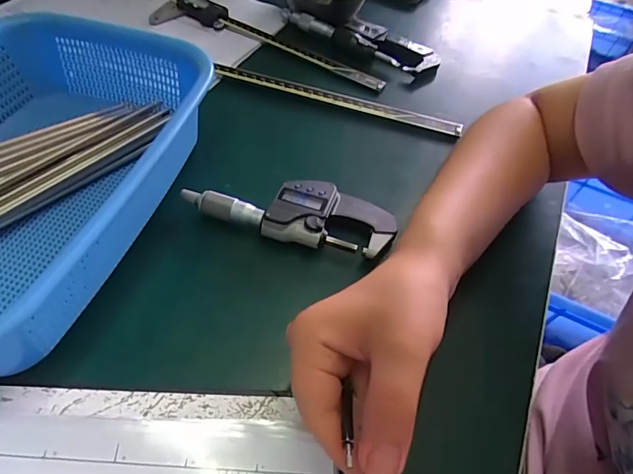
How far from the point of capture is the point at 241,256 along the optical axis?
12.60 inches

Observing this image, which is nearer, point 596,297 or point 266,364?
point 266,364

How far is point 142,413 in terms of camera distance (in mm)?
241

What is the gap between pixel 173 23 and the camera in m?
0.484

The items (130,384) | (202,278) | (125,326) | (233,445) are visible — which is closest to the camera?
(233,445)

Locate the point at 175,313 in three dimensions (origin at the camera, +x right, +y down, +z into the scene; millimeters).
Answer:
(-96, 52, 290)

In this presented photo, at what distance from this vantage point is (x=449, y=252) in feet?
0.756

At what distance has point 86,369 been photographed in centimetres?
25.7

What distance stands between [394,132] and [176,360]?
0.278 metres

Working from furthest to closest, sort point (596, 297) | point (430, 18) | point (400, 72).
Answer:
point (596, 297) → point (430, 18) → point (400, 72)

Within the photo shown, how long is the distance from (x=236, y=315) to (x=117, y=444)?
105 millimetres

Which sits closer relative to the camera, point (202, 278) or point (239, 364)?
point (239, 364)

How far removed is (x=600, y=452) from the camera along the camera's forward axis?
0.914 ft

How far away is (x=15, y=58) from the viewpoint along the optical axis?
1.154 feet

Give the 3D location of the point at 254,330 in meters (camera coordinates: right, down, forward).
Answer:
(-0.041, 0.061, 0.285)

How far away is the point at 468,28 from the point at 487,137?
0.974 ft

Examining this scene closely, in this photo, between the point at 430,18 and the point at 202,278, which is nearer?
the point at 202,278

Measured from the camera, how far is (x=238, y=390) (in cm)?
25.5

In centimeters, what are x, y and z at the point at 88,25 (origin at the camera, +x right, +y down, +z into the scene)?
(-18.6, -17.2, 34.2)

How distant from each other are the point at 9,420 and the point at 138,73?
0.924 feet

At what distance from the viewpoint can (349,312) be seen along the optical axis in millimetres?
206

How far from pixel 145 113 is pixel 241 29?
0.176 meters

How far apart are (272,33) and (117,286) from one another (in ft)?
1.119
